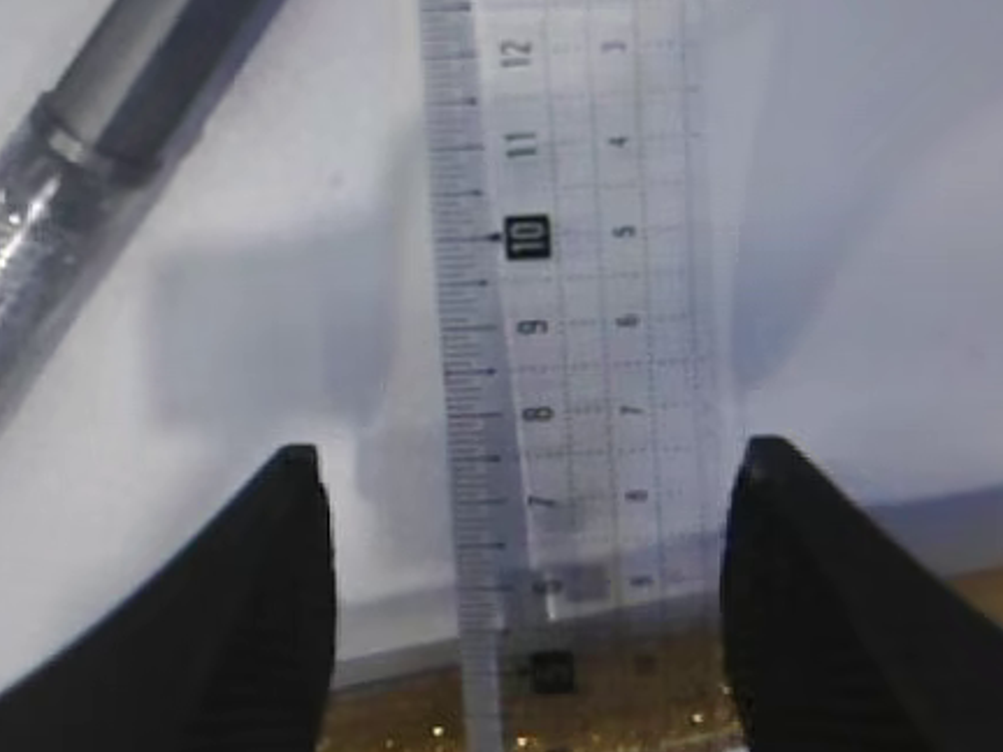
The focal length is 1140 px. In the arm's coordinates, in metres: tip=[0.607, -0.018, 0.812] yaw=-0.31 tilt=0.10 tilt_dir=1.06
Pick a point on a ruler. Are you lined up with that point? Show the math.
Ruler: pixel (567, 186)
Going straight down, the gripper lands at: (521, 408)
Error right in the picture ≈ 0.005 m
Error up in the picture ≈ 0.026 m
Picture right, in the arm's axes = (cos(yaw), sin(yaw)) = (cos(-0.31), sin(-0.31)) = (0.952, -0.305)
Picture up, in the arm's axes = (-sin(yaw), cos(yaw)) = (0.305, 0.952)
Move = error right × picture right + error up × picture up = 0.005 × (0.952, -0.305) + 0.026 × (0.305, 0.952) = (0.013, 0.023) m
Goal = tip + move = (0.607, -0.018) + (0.013, 0.023) = (0.620, 0.005) m
Length of the move = √(0.013² + 0.023²) = 0.026 m
Lined up (within 0.02 m)? 0.026 ≥ 0.02, so no
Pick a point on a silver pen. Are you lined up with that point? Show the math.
Silver pen: pixel (24, 282)
Going straight down, the gripper lands at: (521, 408)
Error right in the picture ≈ -0.052 m
Error up in the picture ≈ 0.020 m
Picture right, in the arm's axes = (cos(yaw), sin(yaw)) = (cos(-0.31), sin(-0.31)) = (0.952, -0.305)
Picture up, in the arm's axes = (-sin(yaw), cos(yaw)) = (0.305, 0.952)
Move = error right × picture right + error up × picture up = -0.052 × (0.952, -0.305) + 0.020 × (0.305, 0.952) = (-0.043, 0.035) m
Goal = tip + move = (0.607, -0.018) + (-0.043, 0.035) = (0.564, 0.017) m
Length of the move = √((-0.043)² + 0.035²) = 0.055 m
Lined up (within 0.02 m)? 0.055 ≥ 0.02, so no
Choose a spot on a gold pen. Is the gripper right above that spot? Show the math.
Gold pen: pixel (660, 706)
Going straight down, the gripper lands at: (521, 408)
Error right in the picture ≈ 0.015 m
Error up in the picture ≈ -0.032 m
Picture right, in the arm's axes = (cos(yaw), sin(yaw)) = (cos(-0.31), sin(-0.31)) = (0.952, -0.305)
Picture up, in the arm's axes = (-sin(yaw), cos(yaw)) = (0.305, 0.952)
Move = error right × picture right + error up × picture up = 0.015 × (0.952, -0.305) + (-0.032) × (0.305, 0.952) = (0.005, -0.035) m
Goal = tip + move = (0.607, -0.018) + (0.005, -0.035) = (0.612, -0.053) m
Length of the move = √(0.005² + (-0.035)²) = 0.035 m
Lined up (within 0.02 m)? 0.035 ≥ 0.02, so no
